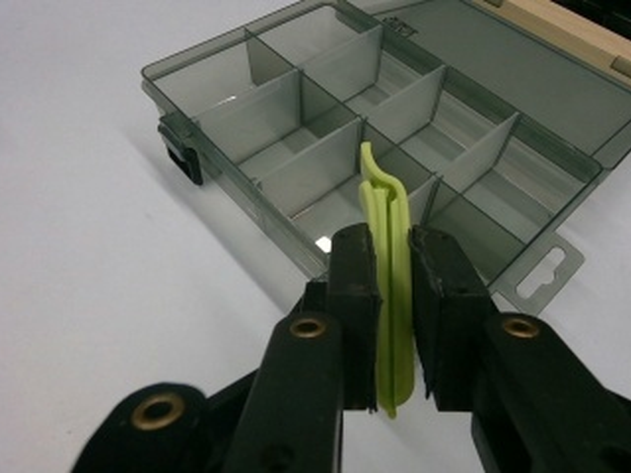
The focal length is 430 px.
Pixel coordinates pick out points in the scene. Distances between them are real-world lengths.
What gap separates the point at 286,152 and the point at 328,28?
9.7cm

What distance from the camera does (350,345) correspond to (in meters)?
0.074

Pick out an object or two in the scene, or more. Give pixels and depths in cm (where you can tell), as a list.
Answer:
- thin yellow-green plastic strip (387, 286)
- box (401, 109): 22.6 cm

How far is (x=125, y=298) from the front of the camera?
203 mm

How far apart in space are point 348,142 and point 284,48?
9.7 centimetres

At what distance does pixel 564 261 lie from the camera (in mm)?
168

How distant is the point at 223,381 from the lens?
18.1 cm

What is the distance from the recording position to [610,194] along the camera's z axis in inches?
9.03

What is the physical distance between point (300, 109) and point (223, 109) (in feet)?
0.165

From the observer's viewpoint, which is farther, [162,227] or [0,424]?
[162,227]

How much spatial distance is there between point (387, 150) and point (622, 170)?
0.152m

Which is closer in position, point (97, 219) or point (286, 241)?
point (286, 241)

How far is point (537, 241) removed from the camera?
0.554 feet

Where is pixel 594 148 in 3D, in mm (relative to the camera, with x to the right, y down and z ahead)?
(169, -53, 244)

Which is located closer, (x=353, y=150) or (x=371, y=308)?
(x=371, y=308)

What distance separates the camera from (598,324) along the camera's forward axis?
0.189 meters

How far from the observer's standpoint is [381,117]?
0.218 meters

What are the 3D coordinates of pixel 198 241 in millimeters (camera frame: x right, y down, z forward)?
(-57, 2, 219)
